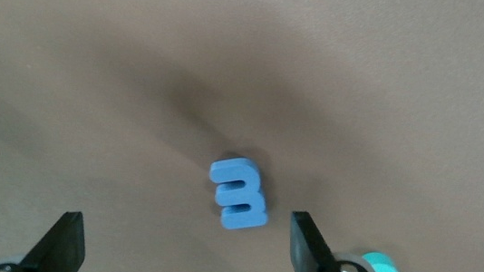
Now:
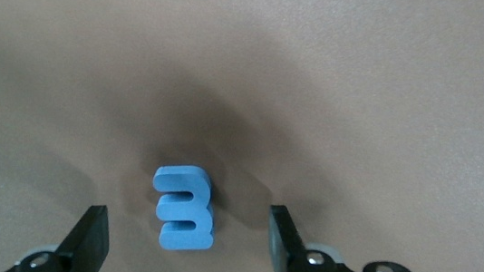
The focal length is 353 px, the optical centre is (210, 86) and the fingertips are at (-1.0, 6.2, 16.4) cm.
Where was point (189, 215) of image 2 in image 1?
[244, 199]
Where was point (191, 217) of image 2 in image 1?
[246, 201]
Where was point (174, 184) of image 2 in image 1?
[228, 175]
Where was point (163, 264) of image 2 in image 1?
[227, 241]
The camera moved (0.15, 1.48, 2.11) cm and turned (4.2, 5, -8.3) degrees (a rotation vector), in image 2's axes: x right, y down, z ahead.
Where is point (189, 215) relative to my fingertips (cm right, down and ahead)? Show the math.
Same point in image 1: (244, 199)
Lens distortion: small
With the camera's turn undone = (244, 199) rotated by (-4.2, -5, 8.3) degrees = (195, 229)
Parallax in y = 229 - 215 = 14 px
Pixels from centre = 229 - 86 = 143 px
Depth = (focal length · move down - pixels from centre · move ahead) / parallax = (353 · 1.48 - 143 · 2.11) / 14 = (522.44 - 301.73) / 14 = 220.71 / 14 = 15.8 cm
Right of the camera = (x - centre x) · depth / focal length = (189 - 210) · 15.8 / 353 = -0.9 cm
Down from the camera = (y - centre y) · depth / focal length = (215 - 86) · 15.8 / 353 = 5.8 cm
From the fingertips = (right, down, depth) - fingertips = (-0.9, 5.8, 15.8) - (-1.0, 6.2, 16.4) = (0.1, -0.4, -0.6) cm
Is that point where the fingertips would close? yes
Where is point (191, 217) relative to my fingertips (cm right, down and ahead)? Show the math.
Same point in image 1: (246, 201)
Lens distortion: small
With the camera's turn undone = (246, 201) rotated by (-4.2, -5, 8.3) degrees = (196, 232)
Parallax in y = 232 - 217 = 15 px
Pixels from centre = 232 - 86 = 146 px
Depth = (focal length · move down - pixels from centre · move ahead) / parallax = (353 · 1.48 - 146 · 2.11) / 15 = (522.44 - 308.06) / 15 = 214.38 / 15 = 14.3 cm
Right of the camera = (x - centre x) · depth / focal length = (191 - 210) · 14.3 / 353 = -0.8 cm
Down from the camera = (y - centre y) · depth / focal length = (217 - 86) · 14.3 / 353 = 5.3 cm
From the fingertips = (right, down, depth) - fingertips = (-0.8, 5.3, 14.3) - (-1.0, 6.2, 16.4) = (0.2, -0.9, -2.1) cm
Is that point where the fingertips would close? maybe
